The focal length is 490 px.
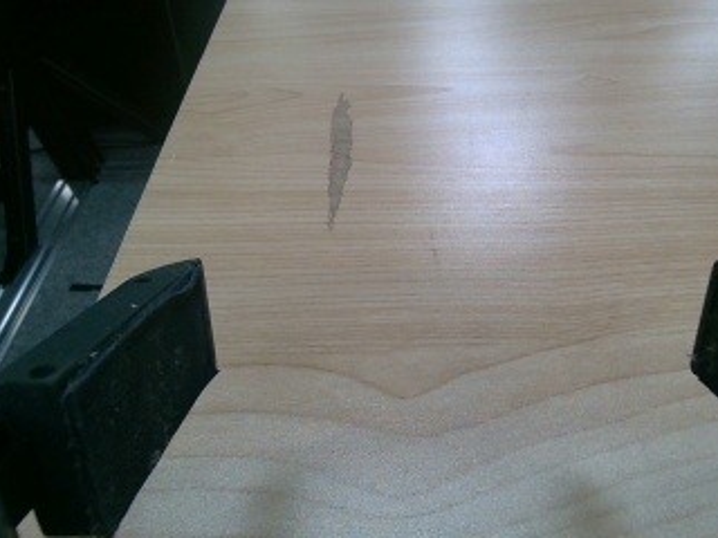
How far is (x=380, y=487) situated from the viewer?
115mm

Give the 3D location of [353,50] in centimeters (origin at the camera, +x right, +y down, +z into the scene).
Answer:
(-0.3, -12.1, 26.9)

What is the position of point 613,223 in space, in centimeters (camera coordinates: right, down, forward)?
(9.2, -1.7, 16.8)

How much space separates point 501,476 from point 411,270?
0.070 metres

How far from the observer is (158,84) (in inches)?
48.72

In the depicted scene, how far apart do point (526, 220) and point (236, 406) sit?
0.114 metres

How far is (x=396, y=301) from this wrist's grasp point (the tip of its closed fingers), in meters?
0.043

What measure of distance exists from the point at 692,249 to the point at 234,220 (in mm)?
161

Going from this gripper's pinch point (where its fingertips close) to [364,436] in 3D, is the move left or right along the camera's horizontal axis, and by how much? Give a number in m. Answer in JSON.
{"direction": "left", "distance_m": 0.018}

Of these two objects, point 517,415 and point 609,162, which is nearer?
point 517,415

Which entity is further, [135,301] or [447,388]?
[447,388]

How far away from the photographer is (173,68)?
3.957 ft

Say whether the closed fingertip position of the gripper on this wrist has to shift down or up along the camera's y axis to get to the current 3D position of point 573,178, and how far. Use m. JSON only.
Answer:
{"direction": "up", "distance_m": 0.038}

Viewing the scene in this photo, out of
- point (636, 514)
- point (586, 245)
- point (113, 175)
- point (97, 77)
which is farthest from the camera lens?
point (113, 175)

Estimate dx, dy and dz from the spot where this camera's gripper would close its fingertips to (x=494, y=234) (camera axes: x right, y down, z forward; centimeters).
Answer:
(2.8, -1.4, 5.8)

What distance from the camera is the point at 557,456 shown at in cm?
11.6

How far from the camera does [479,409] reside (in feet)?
0.413

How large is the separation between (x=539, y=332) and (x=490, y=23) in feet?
0.734

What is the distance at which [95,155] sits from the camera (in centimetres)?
127.8

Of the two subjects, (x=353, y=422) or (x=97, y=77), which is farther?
(x=97, y=77)

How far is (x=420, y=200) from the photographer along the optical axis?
0.600 feet

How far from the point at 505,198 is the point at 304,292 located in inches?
3.29

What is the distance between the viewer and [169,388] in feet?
0.253

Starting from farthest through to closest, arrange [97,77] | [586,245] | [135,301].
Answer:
1. [97,77]
2. [586,245]
3. [135,301]

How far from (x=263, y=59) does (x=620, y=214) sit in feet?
0.654

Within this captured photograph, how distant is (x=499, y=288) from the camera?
0.152 metres

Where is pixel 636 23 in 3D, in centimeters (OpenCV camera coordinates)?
(17.0, -15.1, 28.3)
